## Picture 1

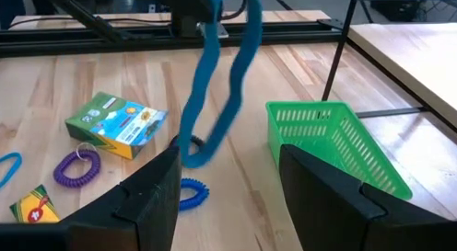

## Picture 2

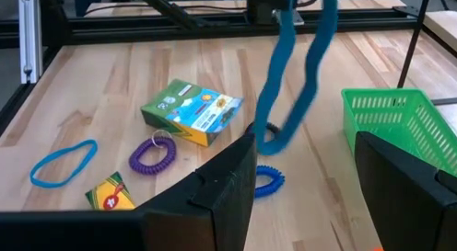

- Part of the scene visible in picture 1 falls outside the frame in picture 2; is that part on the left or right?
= right
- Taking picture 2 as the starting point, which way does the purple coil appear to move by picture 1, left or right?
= left
